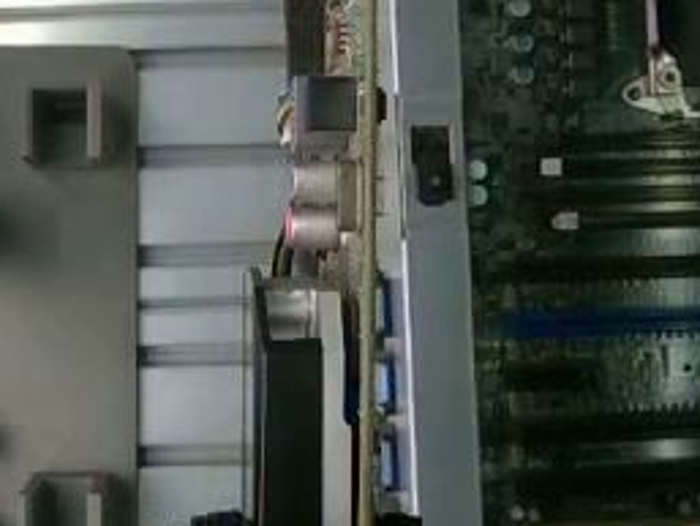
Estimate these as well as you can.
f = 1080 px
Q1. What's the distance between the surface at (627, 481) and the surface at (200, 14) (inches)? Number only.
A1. 9.8

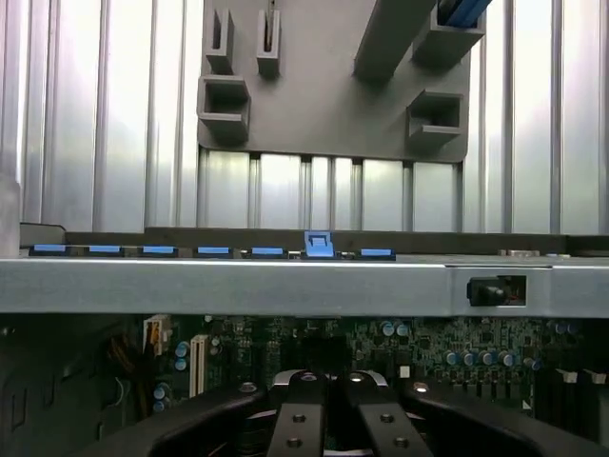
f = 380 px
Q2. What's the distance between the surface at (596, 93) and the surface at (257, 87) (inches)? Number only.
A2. 10.7

